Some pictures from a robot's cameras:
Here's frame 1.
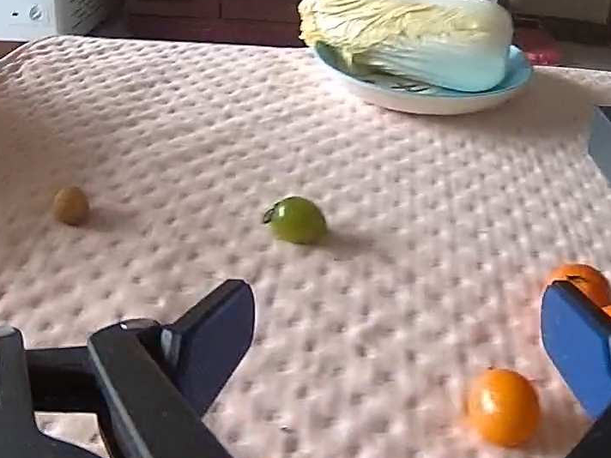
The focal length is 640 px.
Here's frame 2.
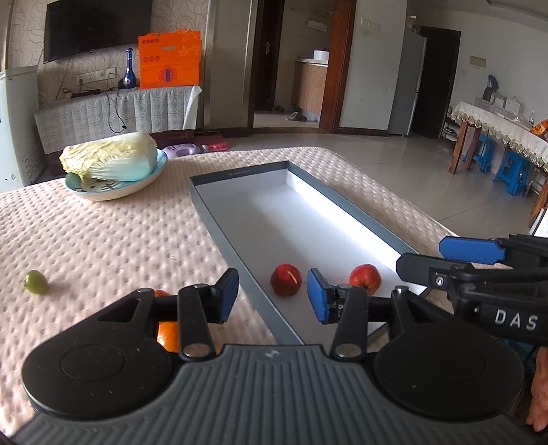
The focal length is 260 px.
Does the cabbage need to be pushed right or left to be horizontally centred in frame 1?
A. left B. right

A. left

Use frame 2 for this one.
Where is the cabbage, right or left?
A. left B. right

A. left

